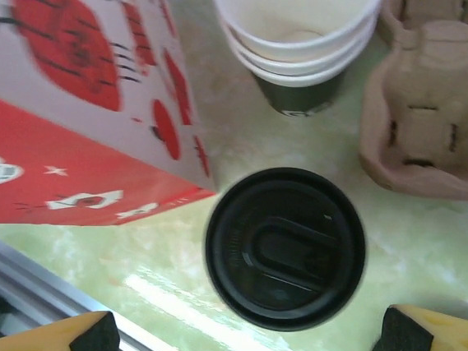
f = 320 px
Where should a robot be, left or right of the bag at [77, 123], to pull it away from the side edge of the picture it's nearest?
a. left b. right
b
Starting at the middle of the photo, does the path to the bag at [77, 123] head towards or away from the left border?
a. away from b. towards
b
